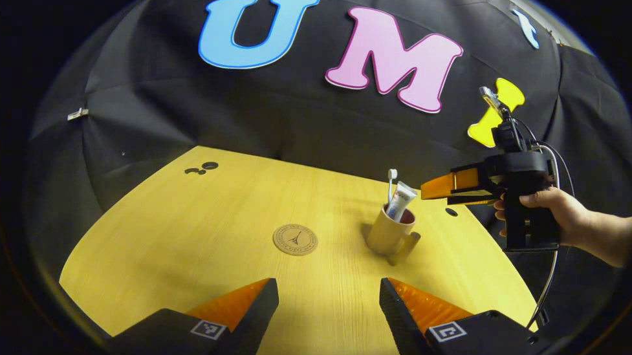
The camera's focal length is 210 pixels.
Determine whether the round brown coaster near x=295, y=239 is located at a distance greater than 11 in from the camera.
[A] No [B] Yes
B
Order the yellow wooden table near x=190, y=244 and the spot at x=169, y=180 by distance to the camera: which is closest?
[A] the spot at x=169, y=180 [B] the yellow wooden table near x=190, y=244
B
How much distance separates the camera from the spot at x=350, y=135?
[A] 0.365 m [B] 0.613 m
B
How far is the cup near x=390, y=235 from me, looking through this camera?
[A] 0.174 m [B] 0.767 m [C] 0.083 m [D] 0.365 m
D
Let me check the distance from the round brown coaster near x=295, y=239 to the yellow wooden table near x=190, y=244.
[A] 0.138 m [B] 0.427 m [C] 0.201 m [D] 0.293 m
C
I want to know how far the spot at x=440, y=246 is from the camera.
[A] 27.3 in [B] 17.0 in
B
